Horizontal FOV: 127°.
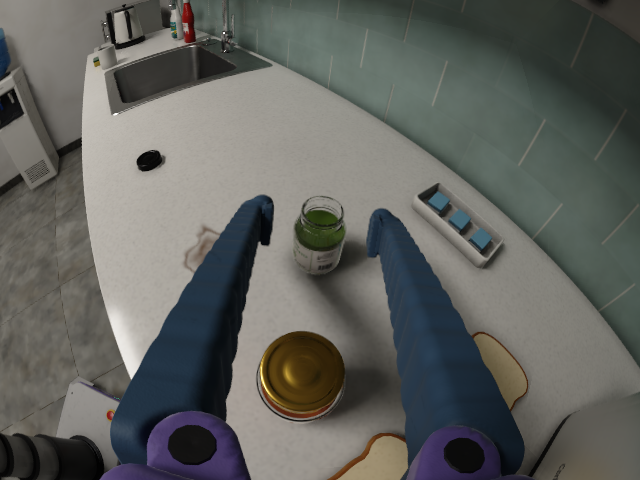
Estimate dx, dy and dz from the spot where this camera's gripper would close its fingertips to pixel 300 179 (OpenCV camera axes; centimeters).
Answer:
(-3.2, -8.1, 15.6)

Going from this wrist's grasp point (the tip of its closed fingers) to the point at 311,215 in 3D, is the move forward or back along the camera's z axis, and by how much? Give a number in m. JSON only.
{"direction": "forward", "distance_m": 0.034}

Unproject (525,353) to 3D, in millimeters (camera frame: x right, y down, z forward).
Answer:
(279, 154, 303)

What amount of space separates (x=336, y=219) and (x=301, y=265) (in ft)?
0.226

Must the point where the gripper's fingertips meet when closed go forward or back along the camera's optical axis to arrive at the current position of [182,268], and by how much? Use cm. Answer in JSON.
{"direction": "forward", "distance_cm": 3.7}

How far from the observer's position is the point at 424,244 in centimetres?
40.1

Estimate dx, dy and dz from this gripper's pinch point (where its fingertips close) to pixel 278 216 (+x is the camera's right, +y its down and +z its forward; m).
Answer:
(-0.060, -0.017, 0.104)

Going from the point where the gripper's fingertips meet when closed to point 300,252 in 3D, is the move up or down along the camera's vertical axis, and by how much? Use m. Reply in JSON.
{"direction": "down", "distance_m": 0.030}

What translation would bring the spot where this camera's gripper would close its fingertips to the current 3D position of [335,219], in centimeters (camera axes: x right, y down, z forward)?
(1.7, -0.8, 3.3)

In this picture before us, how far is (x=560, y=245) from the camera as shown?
386 mm

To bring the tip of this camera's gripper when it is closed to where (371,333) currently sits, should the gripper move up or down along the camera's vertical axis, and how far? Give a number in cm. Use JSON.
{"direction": "down", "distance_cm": 12.2}

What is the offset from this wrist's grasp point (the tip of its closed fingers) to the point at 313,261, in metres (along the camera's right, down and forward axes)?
(-0.008, 0.040, 0.025)

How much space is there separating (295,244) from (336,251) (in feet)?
0.155

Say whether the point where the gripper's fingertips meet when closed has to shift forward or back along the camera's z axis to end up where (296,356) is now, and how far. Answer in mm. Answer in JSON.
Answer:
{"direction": "back", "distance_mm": 112}

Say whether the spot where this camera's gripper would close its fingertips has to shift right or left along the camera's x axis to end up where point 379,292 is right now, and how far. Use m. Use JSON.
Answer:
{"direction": "right", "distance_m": 0.072}

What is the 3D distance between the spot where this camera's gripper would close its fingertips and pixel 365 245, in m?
0.109

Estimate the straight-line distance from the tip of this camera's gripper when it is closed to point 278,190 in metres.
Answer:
0.163

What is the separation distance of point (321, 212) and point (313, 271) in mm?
71

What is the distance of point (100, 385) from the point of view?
923 millimetres

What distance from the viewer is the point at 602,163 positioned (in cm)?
27.1
